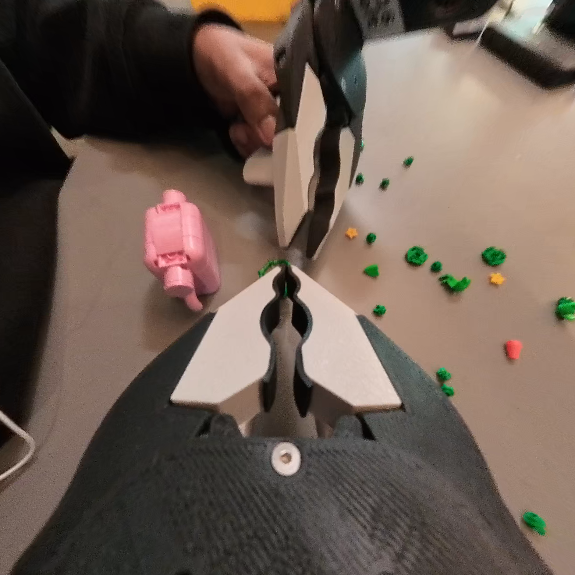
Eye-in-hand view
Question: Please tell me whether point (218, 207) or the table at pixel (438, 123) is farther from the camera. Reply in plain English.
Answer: As for point (218, 207) and the table at pixel (438, 123), the farther away is the table at pixel (438, 123).

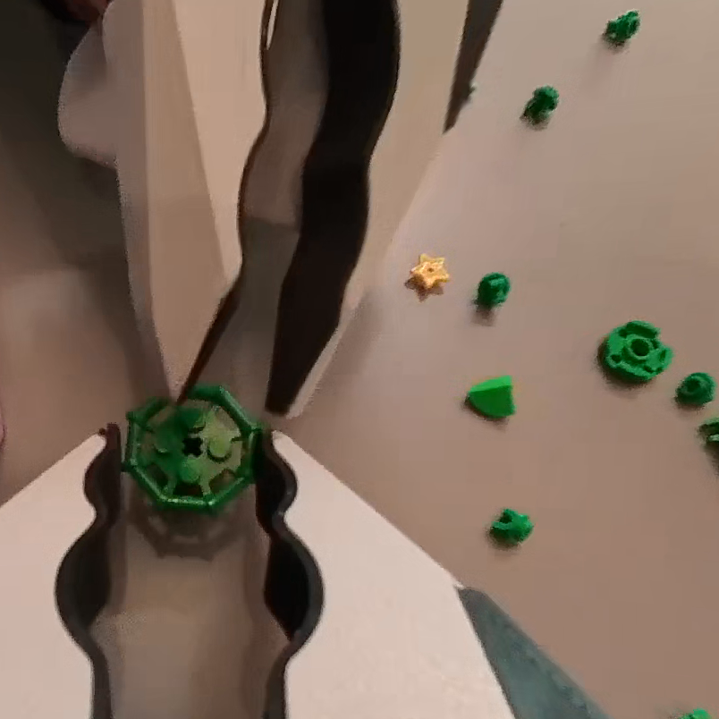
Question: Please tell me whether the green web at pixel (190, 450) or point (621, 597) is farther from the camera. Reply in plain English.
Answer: As for the green web at pixel (190, 450) and point (621, 597), the farther away is point (621, 597).

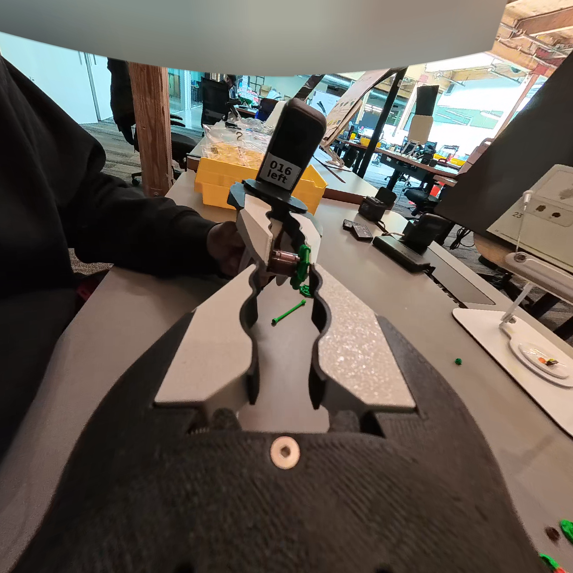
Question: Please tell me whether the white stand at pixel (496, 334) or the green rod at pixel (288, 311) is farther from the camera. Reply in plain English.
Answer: As for the white stand at pixel (496, 334) and the green rod at pixel (288, 311), the farther away is the white stand.

